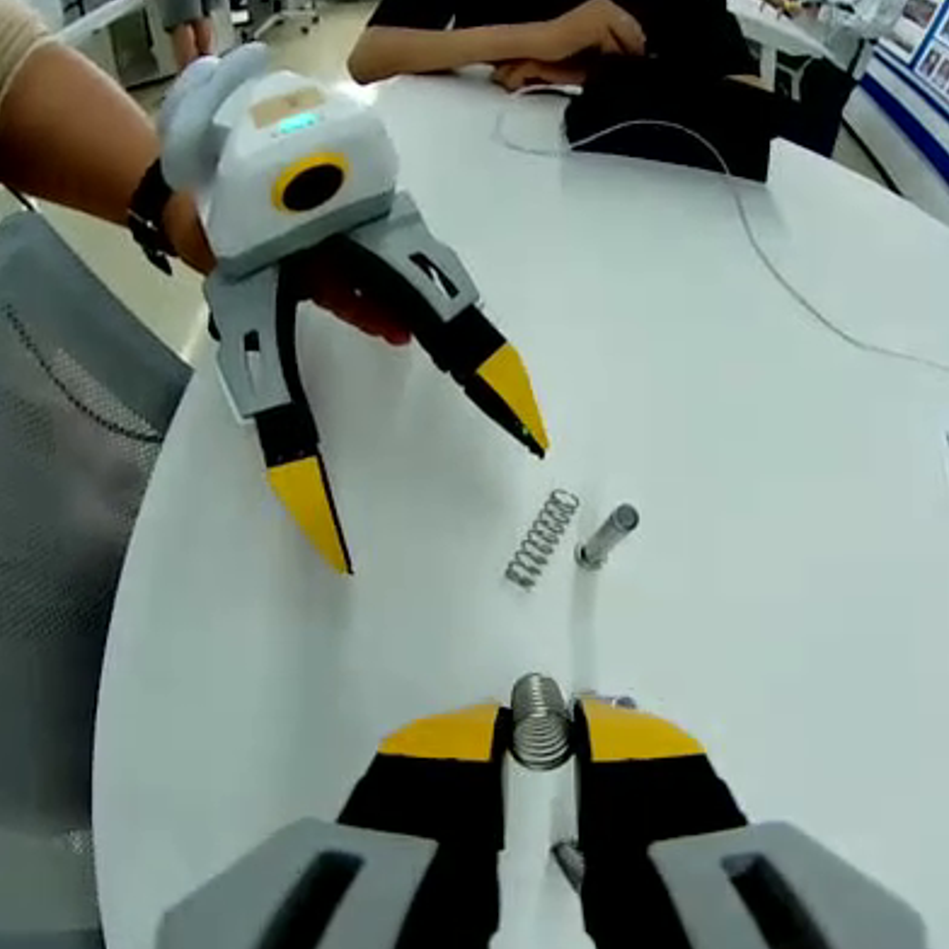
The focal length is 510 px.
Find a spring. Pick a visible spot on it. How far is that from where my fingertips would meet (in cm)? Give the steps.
Where the fingertips would meet: at (556, 699), depth: about 12.5 cm
Spring: at (536, 550), depth: about 25.5 cm
Forward = object depth - fingertip depth = 25.5 - 12.5 = 13.0 cm
Right of the fingertips: about -0.7 cm
Down from the fingertips: about -1.9 cm
Straight-line distance = sqrt(forward^2 + right^2 + down^2) = sqrt(13.0^2 + (-0.7)^2 + (-1.9)^2) = 13.2 cm
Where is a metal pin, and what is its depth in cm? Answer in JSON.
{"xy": [620, 521], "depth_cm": 20.8}
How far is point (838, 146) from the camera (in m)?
2.345
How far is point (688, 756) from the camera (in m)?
0.076
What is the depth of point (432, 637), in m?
0.229
